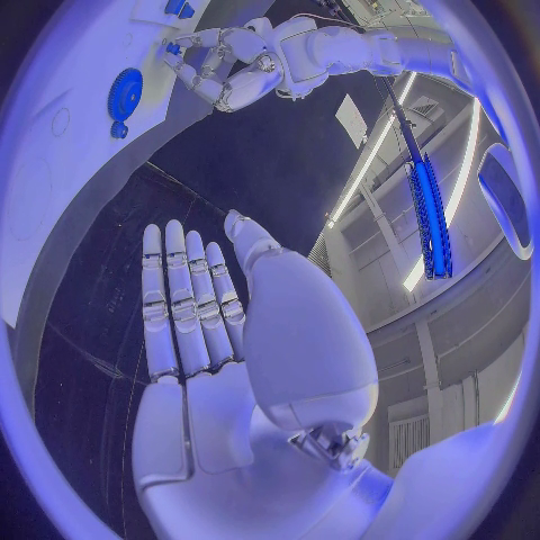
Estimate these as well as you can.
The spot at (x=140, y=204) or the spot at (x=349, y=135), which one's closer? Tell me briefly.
The spot at (x=140, y=204) is nearer the lens.

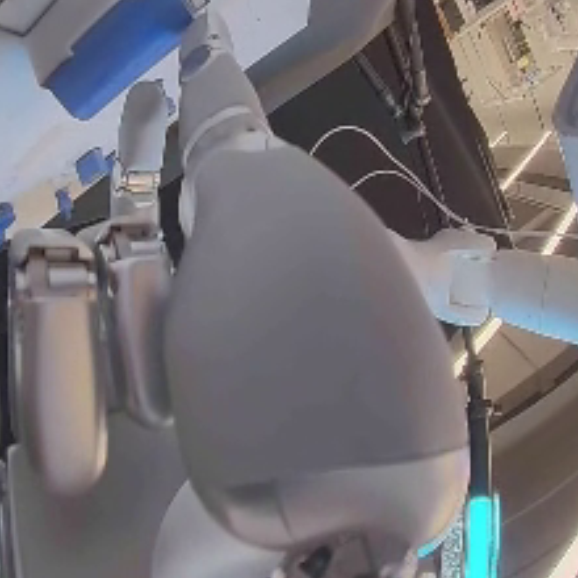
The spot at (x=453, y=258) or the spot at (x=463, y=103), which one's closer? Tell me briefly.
The spot at (x=453, y=258) is nearer the lens.

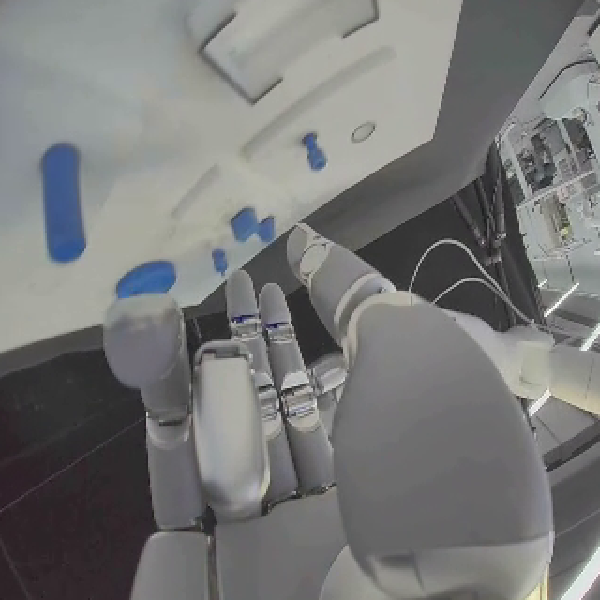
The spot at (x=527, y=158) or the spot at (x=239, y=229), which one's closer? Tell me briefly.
The spot at (x=239, y=229) is nearer the lens.

